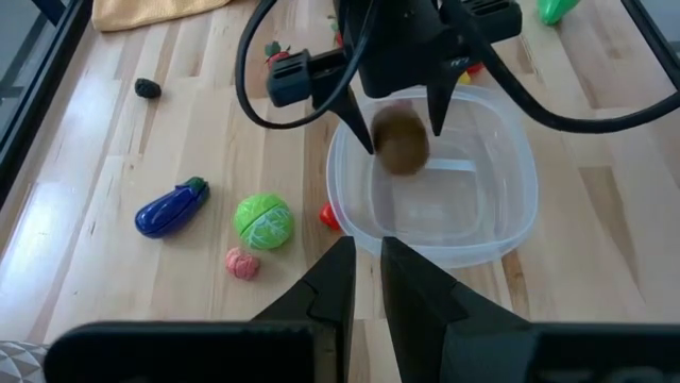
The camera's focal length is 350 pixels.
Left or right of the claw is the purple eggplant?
left

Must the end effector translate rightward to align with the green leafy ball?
no

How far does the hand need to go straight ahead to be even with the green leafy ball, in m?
Approximately 0.171 metres.

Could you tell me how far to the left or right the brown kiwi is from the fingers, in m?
0.037 metres to the right, approximately.

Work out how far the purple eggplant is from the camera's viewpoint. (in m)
Its depth is about 0.312 metres.

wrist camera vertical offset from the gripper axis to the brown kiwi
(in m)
Move 0.007 metres up.

